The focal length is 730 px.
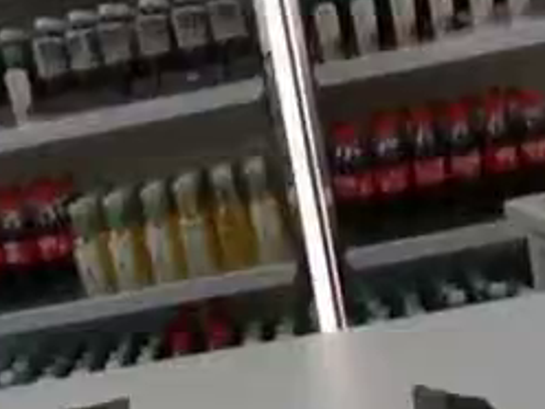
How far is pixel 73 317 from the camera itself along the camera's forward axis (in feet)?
4.67

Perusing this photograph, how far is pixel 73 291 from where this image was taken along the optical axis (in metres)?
1.46

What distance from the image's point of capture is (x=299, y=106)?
1276mm

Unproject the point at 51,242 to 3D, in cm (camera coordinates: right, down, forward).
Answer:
(-44.1, 7.8, 144.2)

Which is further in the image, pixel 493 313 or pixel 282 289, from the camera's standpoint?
pixel 282 289

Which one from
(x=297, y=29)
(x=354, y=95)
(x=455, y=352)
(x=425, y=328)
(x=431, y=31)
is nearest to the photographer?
(x=455, y=352)

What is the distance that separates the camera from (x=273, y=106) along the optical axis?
1283 mm

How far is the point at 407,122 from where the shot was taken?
144.3cm

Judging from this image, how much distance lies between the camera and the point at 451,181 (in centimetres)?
141.5

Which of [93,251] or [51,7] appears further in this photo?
[51,7]

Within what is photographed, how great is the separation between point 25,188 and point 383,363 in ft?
4.04

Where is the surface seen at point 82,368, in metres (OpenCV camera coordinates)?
(-0.399, 0.343, 1.495)

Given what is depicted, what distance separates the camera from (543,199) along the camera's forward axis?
1201mm

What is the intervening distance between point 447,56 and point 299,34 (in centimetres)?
31.5

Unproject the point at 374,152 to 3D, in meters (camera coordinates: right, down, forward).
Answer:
(0.197, -0.098, 1.429)

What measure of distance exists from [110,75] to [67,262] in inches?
15.14

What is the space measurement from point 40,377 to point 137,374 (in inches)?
37.12

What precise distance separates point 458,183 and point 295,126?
1.185 feet

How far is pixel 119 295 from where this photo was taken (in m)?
1.42

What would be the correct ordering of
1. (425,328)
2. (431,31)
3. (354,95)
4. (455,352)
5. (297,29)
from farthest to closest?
(354,95), (431,31), (297,29), (425,328), (455,352)

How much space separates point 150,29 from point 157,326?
2.081ft

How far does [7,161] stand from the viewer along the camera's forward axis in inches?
68.51

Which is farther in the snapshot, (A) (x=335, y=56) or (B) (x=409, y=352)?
(A) (x=335, y=56)
